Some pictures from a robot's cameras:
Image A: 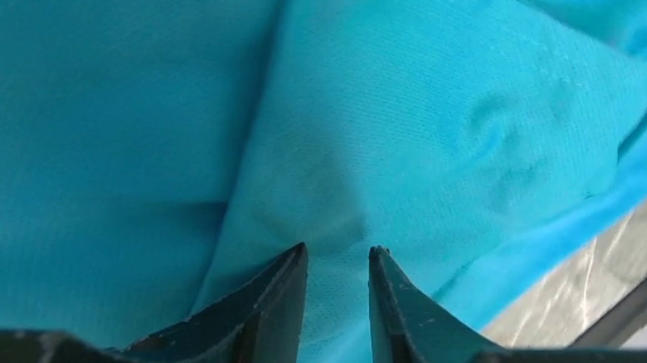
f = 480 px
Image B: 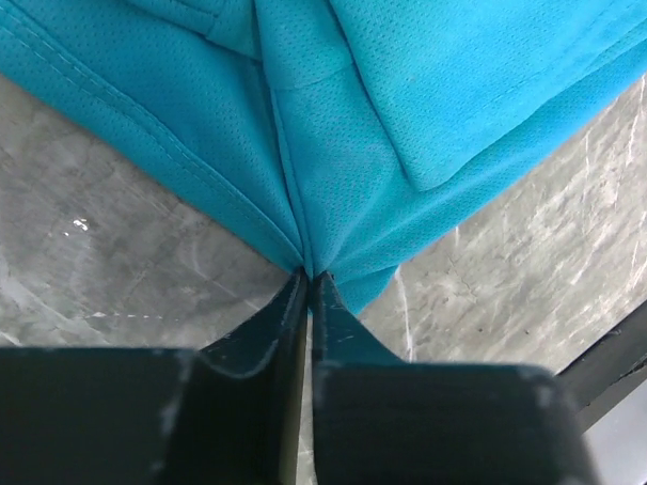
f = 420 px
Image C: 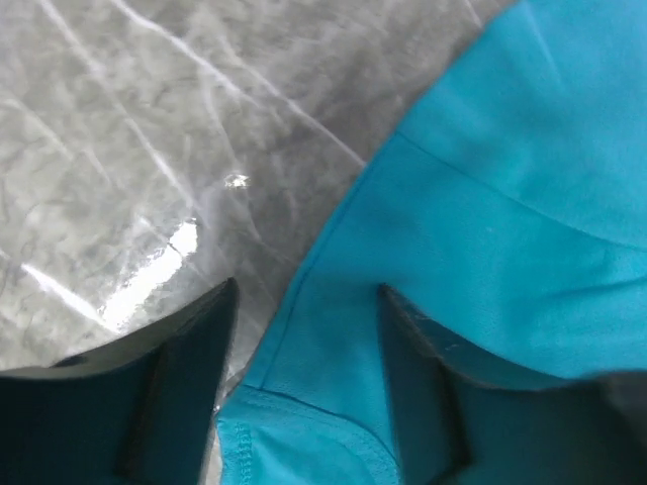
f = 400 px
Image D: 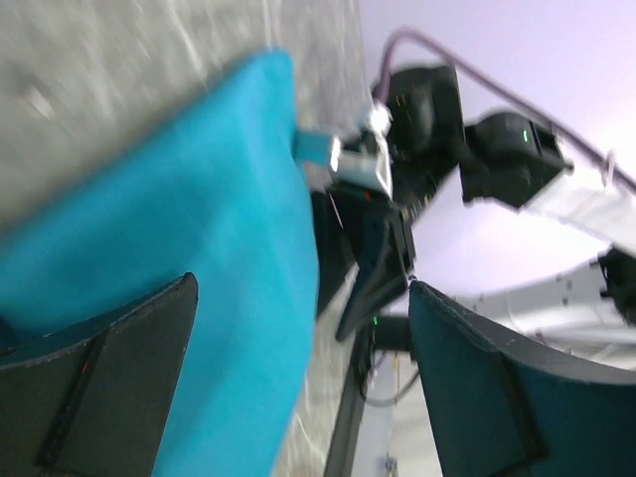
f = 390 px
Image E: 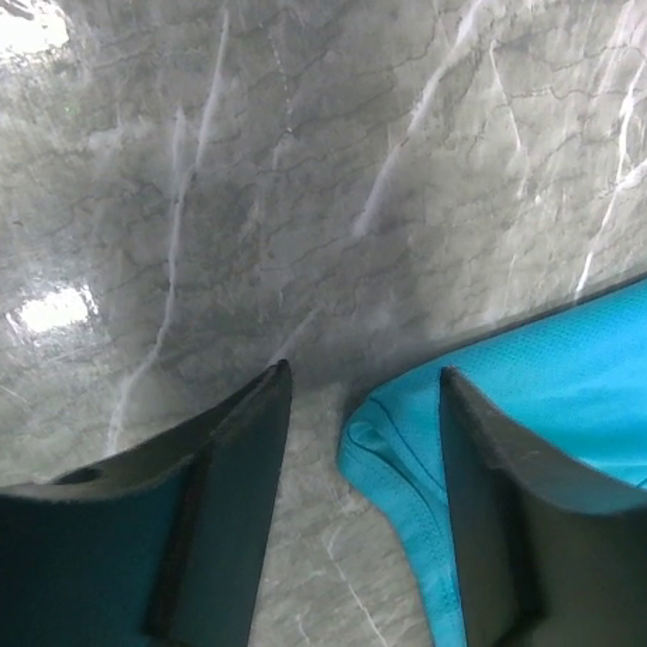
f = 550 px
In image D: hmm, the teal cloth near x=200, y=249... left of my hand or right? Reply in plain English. Should be left.
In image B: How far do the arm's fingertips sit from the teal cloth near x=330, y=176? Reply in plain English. It's 4.4 cm.
